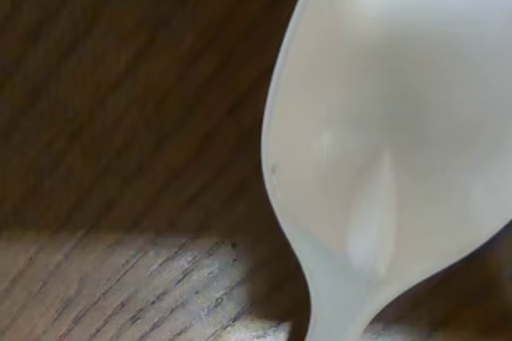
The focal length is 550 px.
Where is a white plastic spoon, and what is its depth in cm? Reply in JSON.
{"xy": [460, 12], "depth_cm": 6.8}
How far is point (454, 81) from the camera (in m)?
0.072
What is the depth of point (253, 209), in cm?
8.1
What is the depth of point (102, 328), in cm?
9.0
